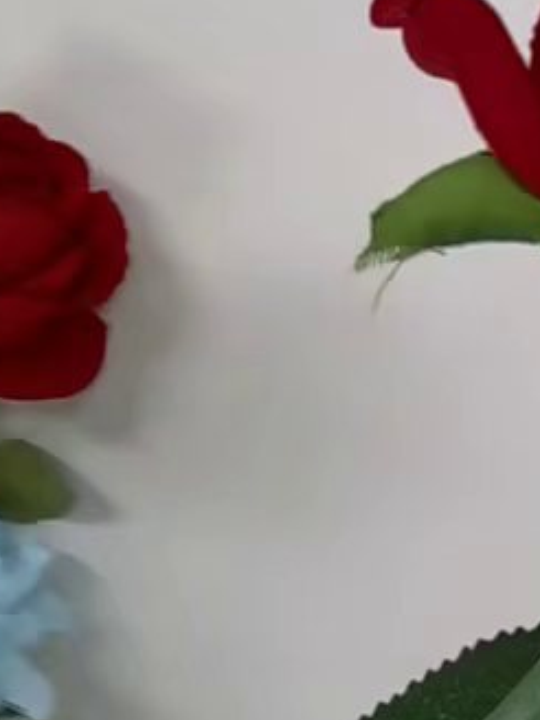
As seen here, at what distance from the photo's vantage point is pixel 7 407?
1.072 ft

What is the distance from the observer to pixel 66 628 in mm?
317

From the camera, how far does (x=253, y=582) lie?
0.963 feet

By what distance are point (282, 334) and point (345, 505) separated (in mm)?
60

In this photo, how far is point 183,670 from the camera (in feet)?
1.002

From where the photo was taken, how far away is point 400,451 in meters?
0.272

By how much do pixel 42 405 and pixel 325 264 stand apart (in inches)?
4.67

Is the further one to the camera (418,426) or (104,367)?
(104,367)

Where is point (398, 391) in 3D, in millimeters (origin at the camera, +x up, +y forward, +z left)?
(-10, 271, -41)

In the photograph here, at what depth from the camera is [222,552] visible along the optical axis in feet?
0.975

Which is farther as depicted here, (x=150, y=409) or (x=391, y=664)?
(x=150, y=409)

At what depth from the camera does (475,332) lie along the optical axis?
10.28 inches

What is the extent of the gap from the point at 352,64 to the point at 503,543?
0.156m

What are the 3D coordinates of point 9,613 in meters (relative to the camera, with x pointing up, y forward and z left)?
(-0.084, 0.287, 0.085)

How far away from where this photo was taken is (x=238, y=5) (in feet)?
0.935

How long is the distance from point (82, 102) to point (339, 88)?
9.3 cm

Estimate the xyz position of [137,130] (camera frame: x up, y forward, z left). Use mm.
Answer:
(77, 301, 44)

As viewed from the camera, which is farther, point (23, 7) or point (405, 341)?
point (23, 7)

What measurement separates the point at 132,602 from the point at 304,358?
111 mm

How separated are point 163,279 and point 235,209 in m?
0.035

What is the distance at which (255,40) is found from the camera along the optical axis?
28.3 cm
